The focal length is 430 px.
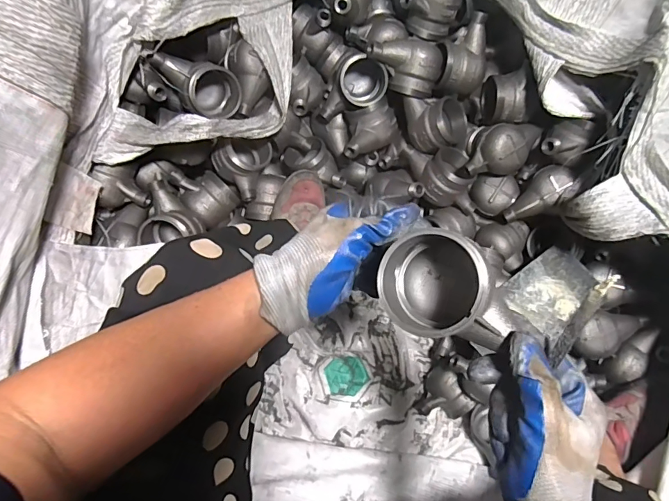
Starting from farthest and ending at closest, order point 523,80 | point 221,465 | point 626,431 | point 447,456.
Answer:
point 447,456, point 523,80, point 626,431, point 221,465

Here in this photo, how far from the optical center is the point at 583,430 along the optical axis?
10.72 inches

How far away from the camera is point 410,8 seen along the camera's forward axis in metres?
0.67

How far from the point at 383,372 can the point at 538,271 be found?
32.3 centimetres

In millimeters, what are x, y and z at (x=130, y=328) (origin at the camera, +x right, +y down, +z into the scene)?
(-139, 53, 302)

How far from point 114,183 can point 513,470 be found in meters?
0.63

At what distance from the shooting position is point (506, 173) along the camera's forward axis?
2.258 feet

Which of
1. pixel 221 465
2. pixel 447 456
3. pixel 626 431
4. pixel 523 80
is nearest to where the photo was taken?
pixel 221 465

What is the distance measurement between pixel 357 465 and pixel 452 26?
755mm

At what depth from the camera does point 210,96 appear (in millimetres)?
717

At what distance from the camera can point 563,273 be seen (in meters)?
0.67

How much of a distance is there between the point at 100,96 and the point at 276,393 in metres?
0.54

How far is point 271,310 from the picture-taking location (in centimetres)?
30.7

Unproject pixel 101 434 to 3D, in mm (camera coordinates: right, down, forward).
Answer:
(-140, 112, 268)

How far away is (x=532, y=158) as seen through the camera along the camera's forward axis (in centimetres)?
72.7

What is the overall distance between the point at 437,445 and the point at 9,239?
675 mm

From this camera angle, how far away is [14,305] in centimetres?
48.2

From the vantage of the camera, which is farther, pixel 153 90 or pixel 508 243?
pixel 508 243

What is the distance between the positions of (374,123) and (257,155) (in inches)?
8.18

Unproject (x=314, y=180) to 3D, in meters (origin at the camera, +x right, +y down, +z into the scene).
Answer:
(-0.032, -0.118, 0.717)

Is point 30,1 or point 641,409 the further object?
point 641,409

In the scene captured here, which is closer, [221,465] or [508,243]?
[221,465]

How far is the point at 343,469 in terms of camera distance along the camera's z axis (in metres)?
0.69
